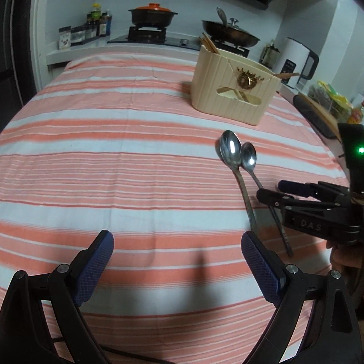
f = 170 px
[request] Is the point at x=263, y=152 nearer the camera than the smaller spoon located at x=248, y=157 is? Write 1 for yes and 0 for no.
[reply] 0
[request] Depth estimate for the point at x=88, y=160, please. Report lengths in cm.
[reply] ~19.8 centimetres
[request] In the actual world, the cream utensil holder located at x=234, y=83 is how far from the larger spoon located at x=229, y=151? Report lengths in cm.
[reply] ~14.2 centimetres
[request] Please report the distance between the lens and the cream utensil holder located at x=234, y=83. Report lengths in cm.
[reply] ~27.2 centimetres
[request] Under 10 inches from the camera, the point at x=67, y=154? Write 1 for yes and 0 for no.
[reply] 1
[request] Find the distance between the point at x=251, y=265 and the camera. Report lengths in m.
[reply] ~0.093 metres
